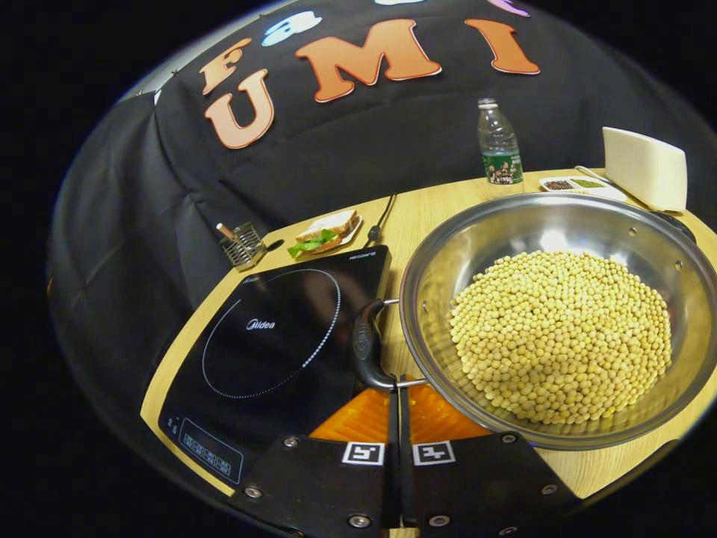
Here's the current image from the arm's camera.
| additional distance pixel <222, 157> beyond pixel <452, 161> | 0.131 metres |
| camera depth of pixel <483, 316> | 0.176 metres |
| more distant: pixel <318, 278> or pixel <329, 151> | Pixel <329, 151> |
